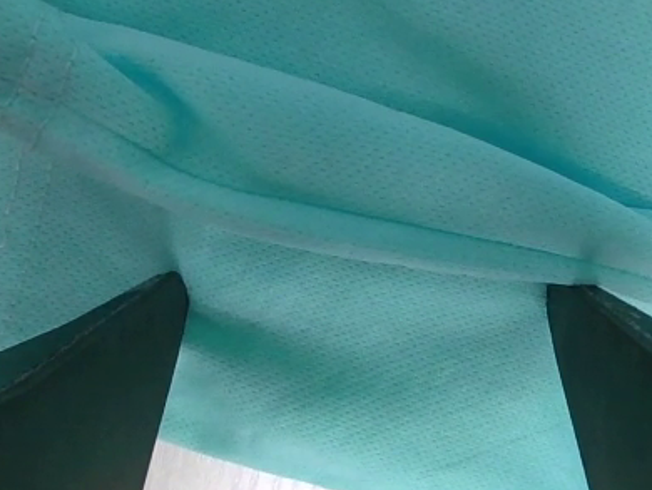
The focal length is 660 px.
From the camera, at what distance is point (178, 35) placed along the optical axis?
122mm

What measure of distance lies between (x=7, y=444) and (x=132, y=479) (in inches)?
1.76

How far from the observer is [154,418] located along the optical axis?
0.134 meters

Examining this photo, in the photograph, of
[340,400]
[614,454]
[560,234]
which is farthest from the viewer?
[340,400]

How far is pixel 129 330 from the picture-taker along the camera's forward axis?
12.0 cm

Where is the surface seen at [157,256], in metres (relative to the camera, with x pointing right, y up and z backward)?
(-0.035, -0.002, -0.141)

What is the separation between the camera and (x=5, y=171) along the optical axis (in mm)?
133

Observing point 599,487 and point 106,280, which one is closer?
point 599,487

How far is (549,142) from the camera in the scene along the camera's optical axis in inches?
5.02

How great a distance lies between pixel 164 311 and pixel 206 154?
34 millimetres

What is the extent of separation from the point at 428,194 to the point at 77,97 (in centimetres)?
6.9

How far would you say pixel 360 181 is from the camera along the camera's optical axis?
12.9cm

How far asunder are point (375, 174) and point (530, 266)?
39 millimetres

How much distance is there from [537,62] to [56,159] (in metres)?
0.095

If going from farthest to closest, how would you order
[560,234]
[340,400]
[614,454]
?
1. [340,400]
2. [560,234]
3. [614,454]

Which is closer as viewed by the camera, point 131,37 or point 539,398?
point 131,37

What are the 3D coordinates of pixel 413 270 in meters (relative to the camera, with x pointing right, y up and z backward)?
(0.019, -0.005, -0.138)

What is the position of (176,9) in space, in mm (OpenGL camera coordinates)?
(-27, 43, -120)

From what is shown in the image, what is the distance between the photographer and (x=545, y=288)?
141 millimetres

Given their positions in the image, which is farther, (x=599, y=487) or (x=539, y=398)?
(x=539, y=398)

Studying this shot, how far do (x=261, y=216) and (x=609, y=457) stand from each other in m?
0.077

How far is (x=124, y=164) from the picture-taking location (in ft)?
0.423

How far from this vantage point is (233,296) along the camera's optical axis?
144 millimetres
